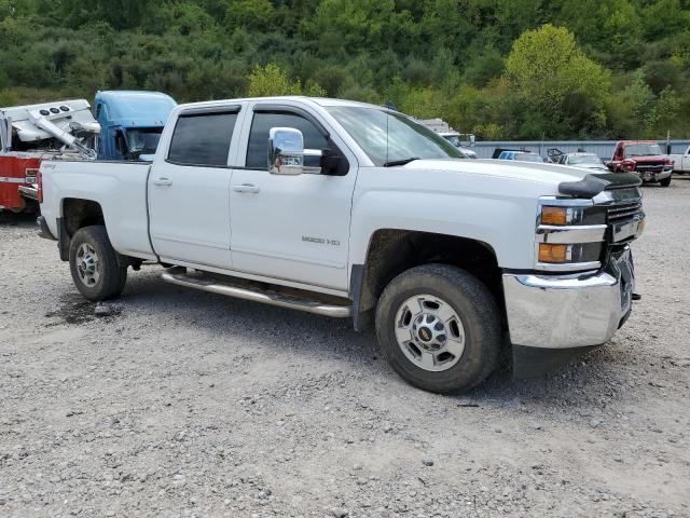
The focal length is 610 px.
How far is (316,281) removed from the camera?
455cm

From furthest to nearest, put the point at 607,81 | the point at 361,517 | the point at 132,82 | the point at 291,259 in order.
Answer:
1. the point at 132,82
2. the point at 607,81
3. the point at 291,259
4. the point at 361,517

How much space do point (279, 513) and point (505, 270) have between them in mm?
1857

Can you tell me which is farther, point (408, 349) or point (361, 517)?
point (408, 349)

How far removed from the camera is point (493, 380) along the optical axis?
4.31m

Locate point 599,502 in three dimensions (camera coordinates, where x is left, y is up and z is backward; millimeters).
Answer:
(-1189, -1134, -2859)

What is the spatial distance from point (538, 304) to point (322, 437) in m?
1.45

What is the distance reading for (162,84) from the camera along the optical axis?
67.5 metres

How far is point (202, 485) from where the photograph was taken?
3.02m

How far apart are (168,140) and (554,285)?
147 inches

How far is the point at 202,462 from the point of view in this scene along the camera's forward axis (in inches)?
127

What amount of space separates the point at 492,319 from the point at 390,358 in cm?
78

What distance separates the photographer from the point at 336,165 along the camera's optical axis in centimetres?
432

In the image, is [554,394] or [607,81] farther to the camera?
[607,81]

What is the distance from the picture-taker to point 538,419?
3.72m

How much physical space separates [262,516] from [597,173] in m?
2.92

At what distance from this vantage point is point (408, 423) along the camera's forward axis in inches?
144

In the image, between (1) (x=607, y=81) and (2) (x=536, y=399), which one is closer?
(2) (x=536, y=399)

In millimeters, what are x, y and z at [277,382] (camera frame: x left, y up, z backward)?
(471, -863, -4289)

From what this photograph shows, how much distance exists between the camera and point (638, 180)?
4.20 meters

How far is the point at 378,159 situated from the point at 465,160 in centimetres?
70

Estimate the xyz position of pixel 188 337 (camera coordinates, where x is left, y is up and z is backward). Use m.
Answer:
(1.36, -0.68, -5.34)

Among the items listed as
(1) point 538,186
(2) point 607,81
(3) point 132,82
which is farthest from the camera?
(3) point 132,82
